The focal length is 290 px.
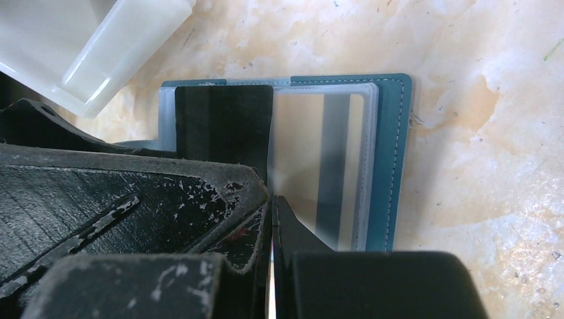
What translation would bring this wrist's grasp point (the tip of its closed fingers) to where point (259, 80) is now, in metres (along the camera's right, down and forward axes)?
(-0.009, -0.066, 0.014)

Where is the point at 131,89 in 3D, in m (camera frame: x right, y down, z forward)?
(-0.118, -0.056, 0.224)

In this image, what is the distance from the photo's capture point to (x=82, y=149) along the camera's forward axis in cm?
15.2

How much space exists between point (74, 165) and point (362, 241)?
0.389 feet

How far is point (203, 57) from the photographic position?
18.3 centimetres

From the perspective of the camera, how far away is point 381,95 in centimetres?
12.9

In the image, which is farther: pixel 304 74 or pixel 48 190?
pixel 304 74

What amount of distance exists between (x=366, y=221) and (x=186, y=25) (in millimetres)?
165

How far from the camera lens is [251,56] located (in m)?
0.164

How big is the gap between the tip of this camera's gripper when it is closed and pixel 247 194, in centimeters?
6.3

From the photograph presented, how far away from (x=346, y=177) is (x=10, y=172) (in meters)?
0.120

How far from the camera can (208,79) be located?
182 mm

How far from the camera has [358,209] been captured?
0.138 meters

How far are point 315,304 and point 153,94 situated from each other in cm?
21.5

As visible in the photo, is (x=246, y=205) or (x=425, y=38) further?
(x=425, y=38)

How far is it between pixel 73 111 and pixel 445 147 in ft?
0.750

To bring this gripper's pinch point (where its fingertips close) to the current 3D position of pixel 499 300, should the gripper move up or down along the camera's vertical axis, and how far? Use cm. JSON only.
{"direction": "down", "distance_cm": 3.5}

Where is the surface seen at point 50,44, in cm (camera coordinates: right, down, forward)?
(-15.4, -7.7, 18.9)

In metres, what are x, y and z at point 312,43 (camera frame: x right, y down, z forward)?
(0.015, -0.059, 0.145)

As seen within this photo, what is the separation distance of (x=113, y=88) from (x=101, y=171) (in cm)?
13.9

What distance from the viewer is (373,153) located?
13.3cm

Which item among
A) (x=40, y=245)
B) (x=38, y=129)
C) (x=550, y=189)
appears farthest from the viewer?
(x=38, y=129)

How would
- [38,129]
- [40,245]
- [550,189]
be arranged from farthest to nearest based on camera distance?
1. [38,129]
2. [550,189]
3. [40,245]

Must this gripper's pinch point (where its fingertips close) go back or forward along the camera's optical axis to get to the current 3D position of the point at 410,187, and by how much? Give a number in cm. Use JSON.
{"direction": "back", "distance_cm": 2.3}

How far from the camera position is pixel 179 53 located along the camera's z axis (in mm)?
193

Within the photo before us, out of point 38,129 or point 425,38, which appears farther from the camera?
point 38,129

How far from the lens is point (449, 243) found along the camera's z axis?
12.0 centimetres
